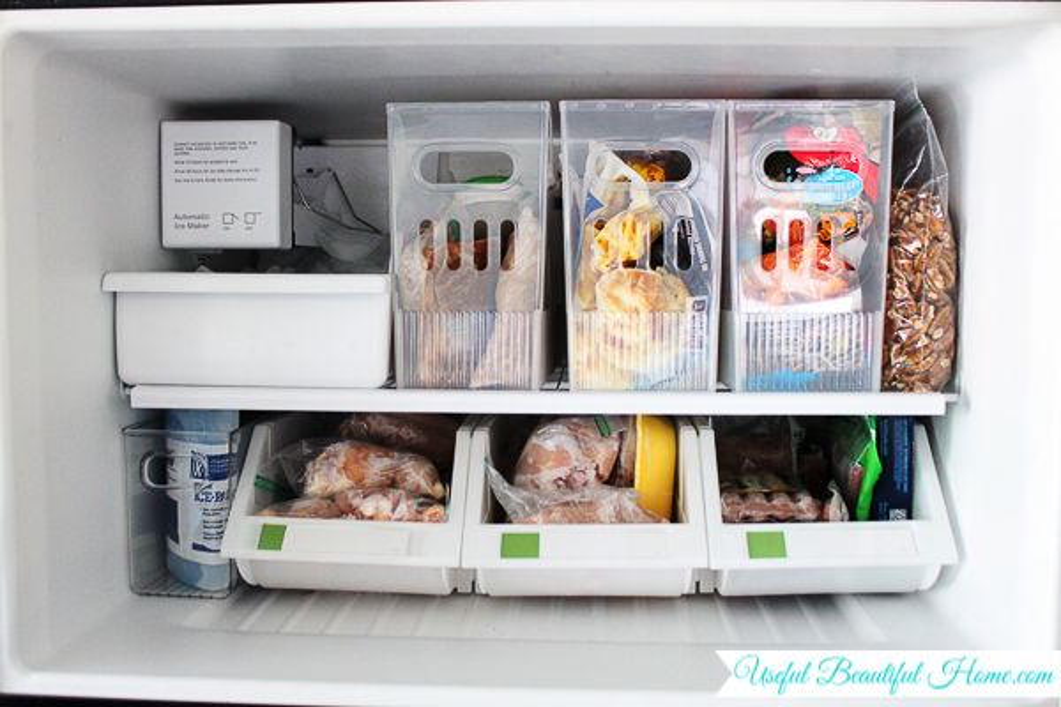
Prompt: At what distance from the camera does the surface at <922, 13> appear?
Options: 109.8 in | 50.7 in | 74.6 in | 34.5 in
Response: 34.5 in

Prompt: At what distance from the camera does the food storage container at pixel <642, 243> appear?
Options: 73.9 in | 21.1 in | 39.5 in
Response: 39.5 in

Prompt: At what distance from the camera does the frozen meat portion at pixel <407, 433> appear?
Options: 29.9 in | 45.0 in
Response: 45.0 in

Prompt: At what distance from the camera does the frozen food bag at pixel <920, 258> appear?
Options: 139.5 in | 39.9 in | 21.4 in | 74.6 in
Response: 39.9 in

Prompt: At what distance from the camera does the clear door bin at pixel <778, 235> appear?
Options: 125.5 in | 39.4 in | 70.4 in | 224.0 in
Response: 39.4 in

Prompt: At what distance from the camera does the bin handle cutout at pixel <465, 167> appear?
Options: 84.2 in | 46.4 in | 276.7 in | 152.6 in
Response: 46.4 in

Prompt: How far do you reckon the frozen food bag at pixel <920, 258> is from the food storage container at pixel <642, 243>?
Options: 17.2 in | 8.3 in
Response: 8.3 in

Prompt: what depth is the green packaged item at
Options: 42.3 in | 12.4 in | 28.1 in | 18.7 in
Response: 42.3 in

